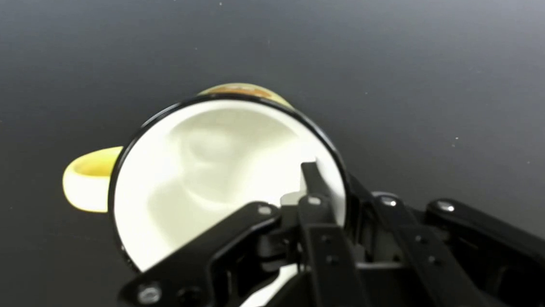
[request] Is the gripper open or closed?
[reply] It looks partly open.
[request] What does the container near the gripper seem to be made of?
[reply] It seems to be made of glazed ceramic or enamel.
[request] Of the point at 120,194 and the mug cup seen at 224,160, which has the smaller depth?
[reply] the point at 120,194
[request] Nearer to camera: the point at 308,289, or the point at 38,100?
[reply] the point at 308,289
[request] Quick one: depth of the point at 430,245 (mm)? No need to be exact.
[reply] approx. 97mm
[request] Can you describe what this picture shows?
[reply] A black gripper is reaching over the rim of a white-lined mug with a dark rim and a yellow and white handle, on a dark surface.
